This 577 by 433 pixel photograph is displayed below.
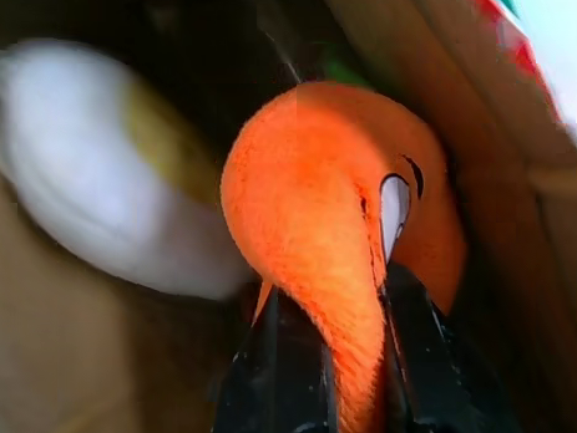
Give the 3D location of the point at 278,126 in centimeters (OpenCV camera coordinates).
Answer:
(-0.2, -1.5, 8.0)

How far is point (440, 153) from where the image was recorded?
0.103 m

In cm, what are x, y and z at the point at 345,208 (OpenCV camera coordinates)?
(0.8, -0.1, 7.3)

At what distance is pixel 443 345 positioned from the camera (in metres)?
0.066

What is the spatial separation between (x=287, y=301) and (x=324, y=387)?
1.4 centimetres

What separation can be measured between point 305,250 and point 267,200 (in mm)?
10

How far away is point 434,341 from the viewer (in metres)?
0.067

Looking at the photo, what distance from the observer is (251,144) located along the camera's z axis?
0.080 metres

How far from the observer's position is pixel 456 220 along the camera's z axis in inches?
4.18

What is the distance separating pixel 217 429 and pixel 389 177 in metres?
0.048

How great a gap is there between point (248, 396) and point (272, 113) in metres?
0.046

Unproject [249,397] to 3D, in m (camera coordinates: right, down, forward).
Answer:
(-0.005, 0.023, 0.062)

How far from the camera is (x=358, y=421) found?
0.220 feet

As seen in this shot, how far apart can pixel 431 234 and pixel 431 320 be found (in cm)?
3.2

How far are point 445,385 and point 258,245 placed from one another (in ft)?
0.104

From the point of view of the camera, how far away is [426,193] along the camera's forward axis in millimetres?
97

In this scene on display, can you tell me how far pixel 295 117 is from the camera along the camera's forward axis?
8.1 cm

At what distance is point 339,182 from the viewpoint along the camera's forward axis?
75 millimetres
